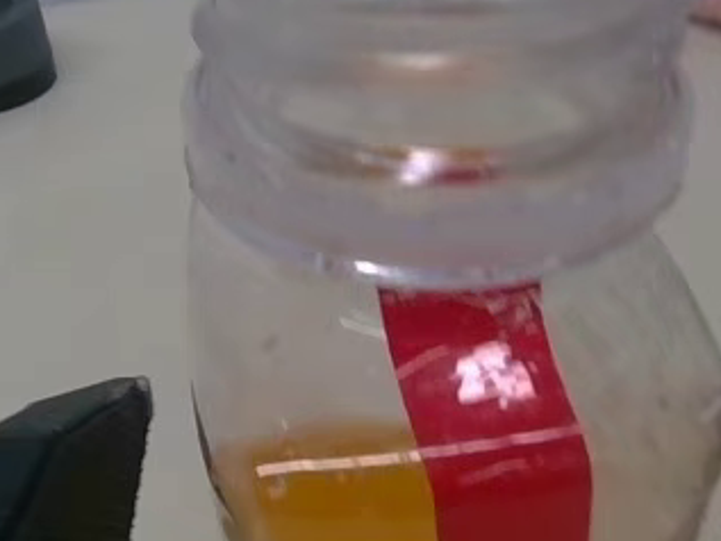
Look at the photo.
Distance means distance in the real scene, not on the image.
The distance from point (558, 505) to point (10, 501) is 1.7 inches.
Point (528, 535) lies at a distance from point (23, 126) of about 13.4 inches.
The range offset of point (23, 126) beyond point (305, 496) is 12.0 inches.
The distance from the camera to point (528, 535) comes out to 2.8 inches.
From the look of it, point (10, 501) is 2.7 inches from the camera.
